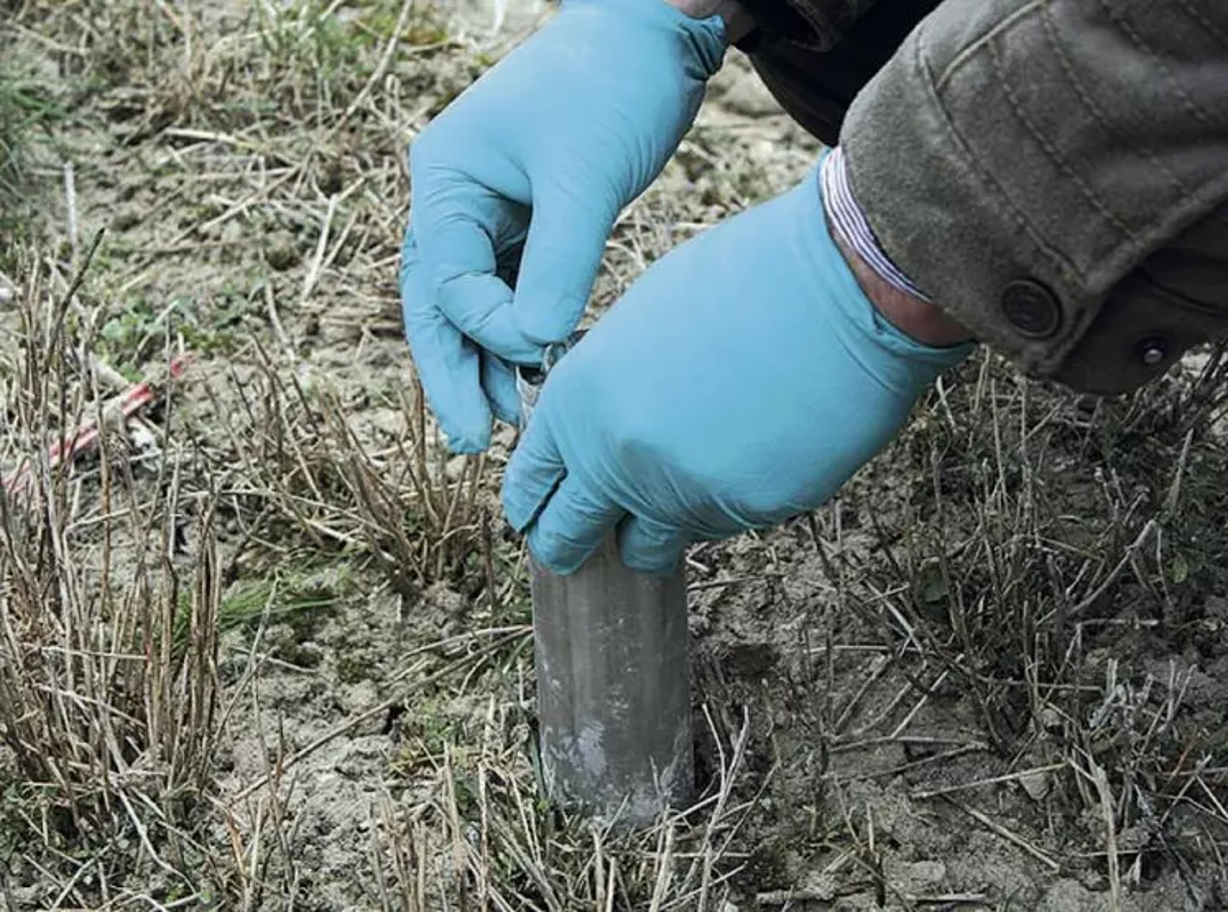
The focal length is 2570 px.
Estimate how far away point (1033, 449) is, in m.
1.232
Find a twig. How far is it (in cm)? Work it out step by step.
Location: (987, 781)
Opposite edges: (911, 797), (1064, 764)
Size in pixels = sqrt((1064 - 911)**2 + (797 - 764)**2) = 157 px
Real size ~ 6.6 cm
Depth = focal length * real size / size in pixels = 2570 * 6.6 / 157 = 108.0 cm
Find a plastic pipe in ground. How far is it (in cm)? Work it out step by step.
Location: (612, 684)
Opposite edges: (536, 372), (635, 825)
Size in pixels = sqrt((635 - 536)**2 + (825 - 372)**2) = 464 px
Real size ~ 18.7 cm
Depth = focal length * real size / size in pixels = 2570 * 18.7 / 464 = 103.6 cm
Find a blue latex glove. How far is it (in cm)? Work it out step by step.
Location: (717, 395)
Opposite edges: (520, 529), (865, 296)
Size in pixels = sqrt((865 - 520)**2 + (529 - 296)**2) = 416 px
Real size ~ 15.0 cm
Depth = focal length * real size / size in pixels = 2570 * 15.0 / 416 = 92.7 cm
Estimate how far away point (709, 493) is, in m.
0.931
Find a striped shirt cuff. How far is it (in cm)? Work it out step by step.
Location: (858, 224)
Opposite edges: (822, 165), (926, 301)
Size in pixels = sqrt((926 - 822)**2 + (301 - 165)**2) = 171 px
Real size ~ 6.1 cm
Depth = focal length * real size / size in pixels = 2570 * 6.1 / 171 = 91.7 cm
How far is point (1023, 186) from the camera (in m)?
0.858
